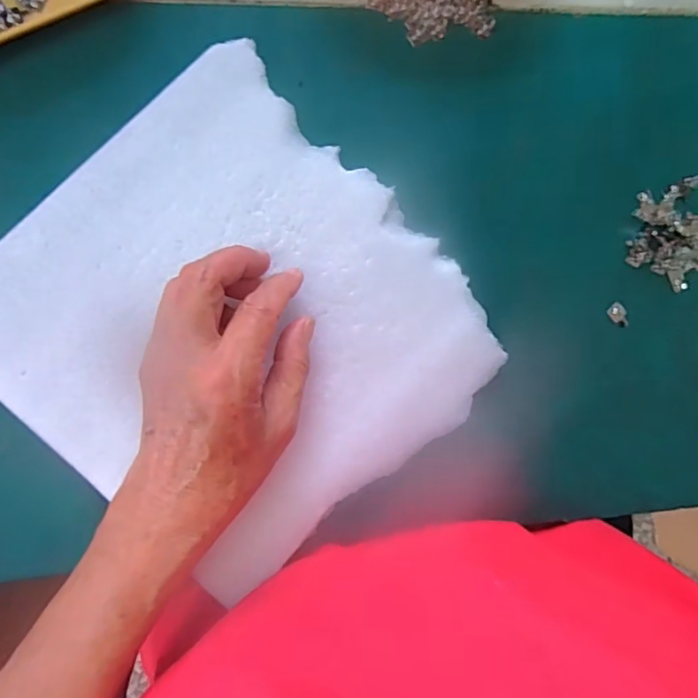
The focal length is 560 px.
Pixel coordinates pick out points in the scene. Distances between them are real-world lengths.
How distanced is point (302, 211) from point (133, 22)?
0.13m

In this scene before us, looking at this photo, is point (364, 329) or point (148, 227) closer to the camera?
point (148, 227)

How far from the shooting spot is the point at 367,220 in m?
0.30

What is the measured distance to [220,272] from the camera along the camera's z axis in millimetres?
248

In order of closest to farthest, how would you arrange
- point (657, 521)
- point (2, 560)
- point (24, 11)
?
1. point (24, 11)
2. point (2, 560)
3. point (657, 521)

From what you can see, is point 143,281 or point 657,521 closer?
point 143,281

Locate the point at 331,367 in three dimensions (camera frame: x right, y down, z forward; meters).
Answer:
(-0.011, 0.008, 0.306)

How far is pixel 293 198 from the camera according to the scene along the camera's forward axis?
29.0cm

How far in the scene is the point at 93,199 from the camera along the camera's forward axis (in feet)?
0.88

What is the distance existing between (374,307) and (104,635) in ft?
0.66

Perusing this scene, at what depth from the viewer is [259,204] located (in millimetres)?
286

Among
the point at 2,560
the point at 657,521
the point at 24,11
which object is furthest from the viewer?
the point at 657,521

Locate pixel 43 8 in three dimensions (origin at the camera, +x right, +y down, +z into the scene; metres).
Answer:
(-0.153, -0.171, 0.255)

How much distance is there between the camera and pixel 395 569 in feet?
0.95

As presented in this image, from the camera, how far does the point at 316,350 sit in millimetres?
305

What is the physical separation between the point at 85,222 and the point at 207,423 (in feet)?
0.41

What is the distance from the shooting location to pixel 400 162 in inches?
12.71

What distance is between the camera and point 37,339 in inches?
10.68

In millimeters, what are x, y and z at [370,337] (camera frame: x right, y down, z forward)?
(10, -8, 305)

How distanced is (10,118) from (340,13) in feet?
0.60

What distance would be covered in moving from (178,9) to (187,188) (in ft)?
0.32

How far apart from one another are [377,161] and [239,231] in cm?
9.4
